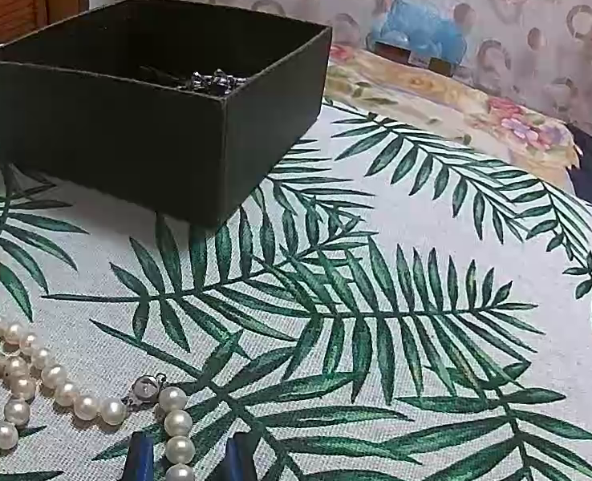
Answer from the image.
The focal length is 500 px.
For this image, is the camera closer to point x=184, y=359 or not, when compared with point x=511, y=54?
Yes.

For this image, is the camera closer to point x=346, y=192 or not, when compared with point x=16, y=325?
No.

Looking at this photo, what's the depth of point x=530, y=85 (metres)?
1.80 metres.

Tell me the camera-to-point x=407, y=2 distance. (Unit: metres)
1.82 metres.

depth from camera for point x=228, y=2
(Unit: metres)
1.99 metres.

